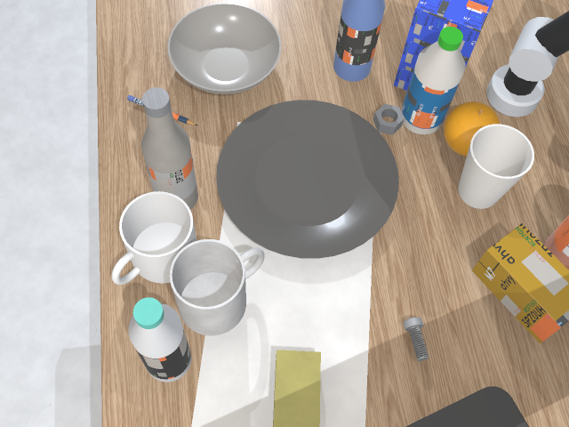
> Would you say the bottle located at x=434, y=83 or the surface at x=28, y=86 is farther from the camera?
The surface at x=28, y=86
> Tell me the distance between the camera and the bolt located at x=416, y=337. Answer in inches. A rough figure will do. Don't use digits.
Thirty-five inches
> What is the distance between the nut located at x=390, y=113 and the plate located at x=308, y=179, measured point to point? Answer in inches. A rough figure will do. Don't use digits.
Seven inches
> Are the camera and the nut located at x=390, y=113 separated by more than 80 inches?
No
